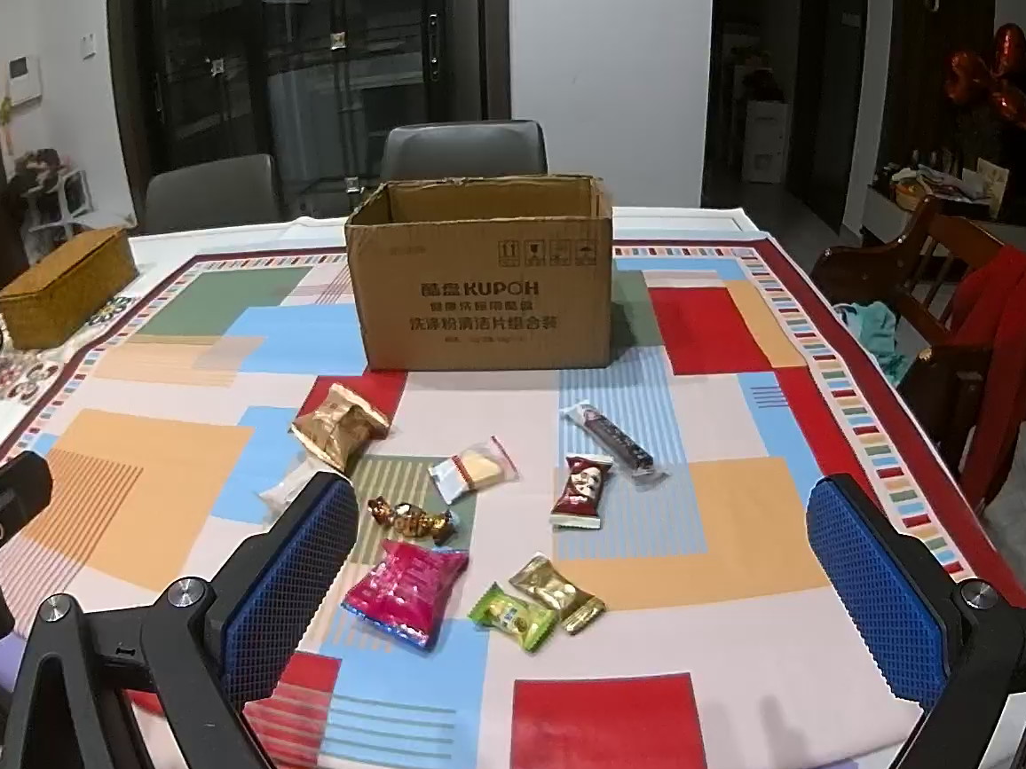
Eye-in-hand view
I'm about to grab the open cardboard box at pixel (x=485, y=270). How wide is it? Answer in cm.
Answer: Looks like 23.1 cm.
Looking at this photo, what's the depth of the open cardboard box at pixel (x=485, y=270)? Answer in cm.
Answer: 45.6 cm from the camera.
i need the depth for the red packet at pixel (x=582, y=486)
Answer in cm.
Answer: Maybe 36.6 cm.
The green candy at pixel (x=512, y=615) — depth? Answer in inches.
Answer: Roughly 11.0 in.
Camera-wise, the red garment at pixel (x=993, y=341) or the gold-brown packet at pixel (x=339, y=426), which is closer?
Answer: Going with the gold-brown packet.
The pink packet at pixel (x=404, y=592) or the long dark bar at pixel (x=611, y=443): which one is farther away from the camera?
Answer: It would be the long dark bar.
